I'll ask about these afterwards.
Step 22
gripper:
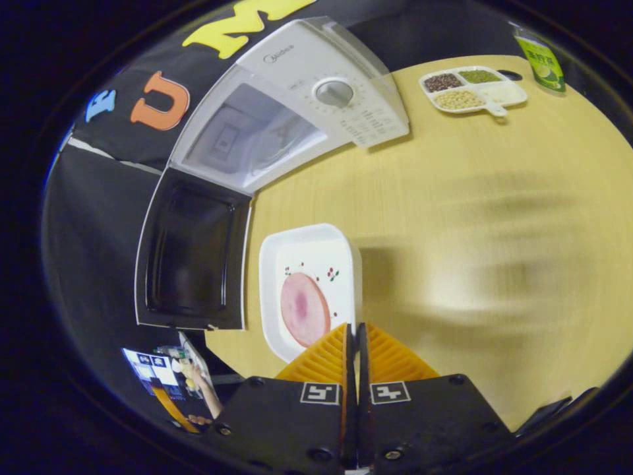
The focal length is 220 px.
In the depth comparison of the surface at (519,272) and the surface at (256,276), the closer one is the surface at (519,272).
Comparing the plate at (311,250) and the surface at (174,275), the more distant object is the surface at (174,275).
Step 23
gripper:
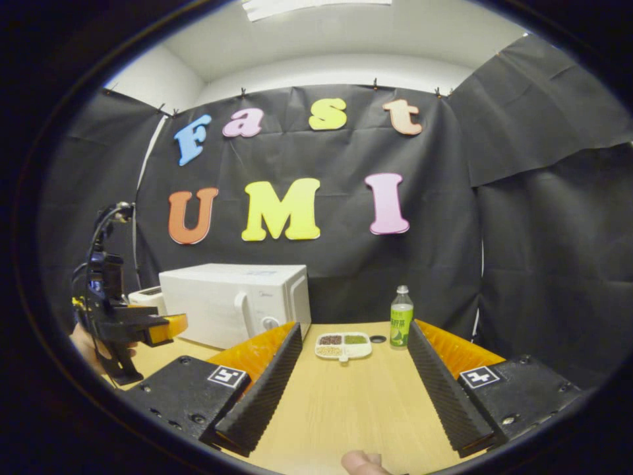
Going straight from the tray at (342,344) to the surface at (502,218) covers 78.5 centimetres.
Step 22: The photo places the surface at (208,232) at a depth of 42.4 centimetres.
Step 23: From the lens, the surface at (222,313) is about 49.2 centimetres away.
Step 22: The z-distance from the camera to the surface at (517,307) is 12.0 centimetres.
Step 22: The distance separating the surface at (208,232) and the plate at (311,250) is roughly 31.7 centimetres.
